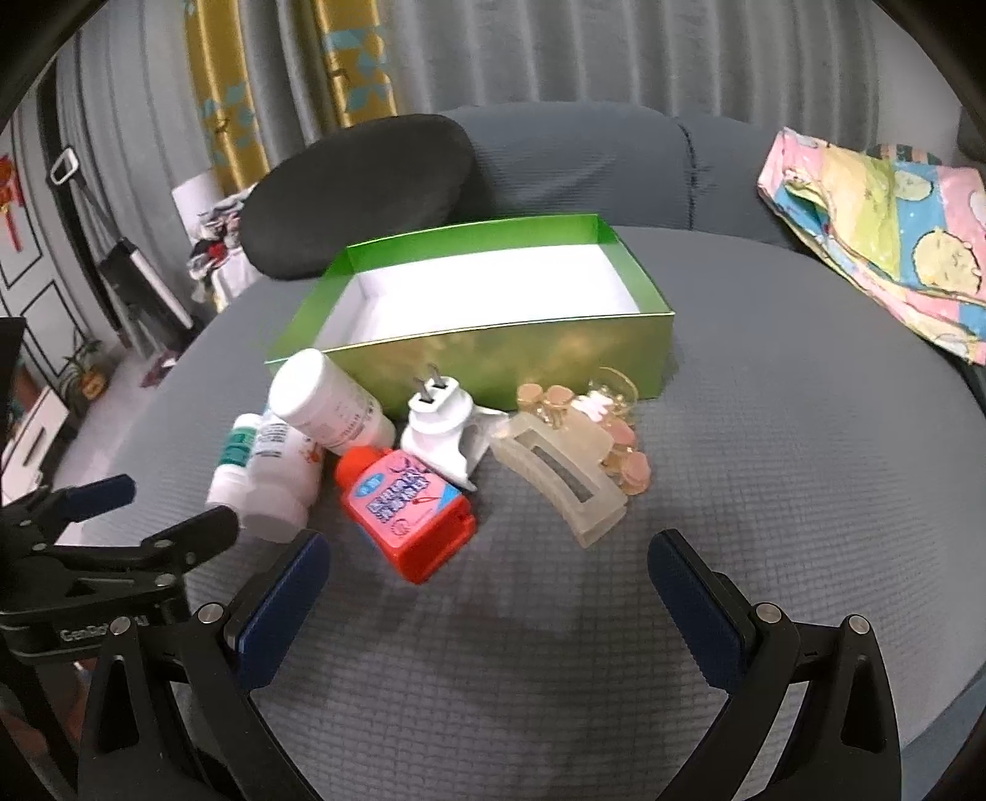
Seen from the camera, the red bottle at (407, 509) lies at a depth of 17.8 cm.
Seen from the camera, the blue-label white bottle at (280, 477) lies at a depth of 19.7 cm.
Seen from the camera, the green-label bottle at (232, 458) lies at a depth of 21.9 cm.
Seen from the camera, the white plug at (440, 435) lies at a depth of 20.5 cm.
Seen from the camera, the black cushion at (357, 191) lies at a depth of 42.7 cm.
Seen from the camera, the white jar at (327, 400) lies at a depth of 19.1 cm.
